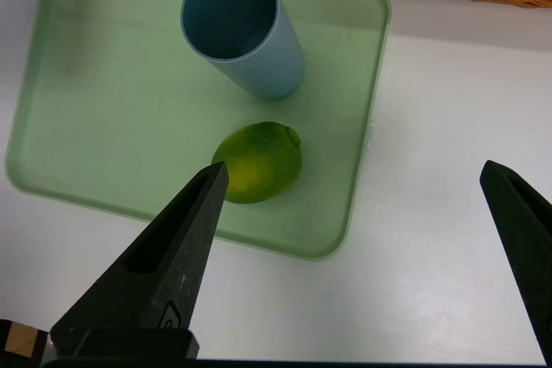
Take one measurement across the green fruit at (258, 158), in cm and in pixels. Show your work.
True span ≈ 6.4 cm
Edge pixels: (247, 126), (272, 197)
Span in pixels = sqrt((272 - 247)^2 + (197 - 126)^2) = 75 px
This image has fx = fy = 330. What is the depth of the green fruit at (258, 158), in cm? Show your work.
Depth = focal length * true span / span in pixels = 330 * 6.4 / 75 = 28.2 cm
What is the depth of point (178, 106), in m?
0.34
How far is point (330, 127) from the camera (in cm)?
32.1
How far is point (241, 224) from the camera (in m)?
0.33
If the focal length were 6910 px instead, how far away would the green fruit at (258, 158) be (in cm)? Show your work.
Depth = focal length * true span / span in pixels = 6910 * 6.4 / 75 = 589.7 cm
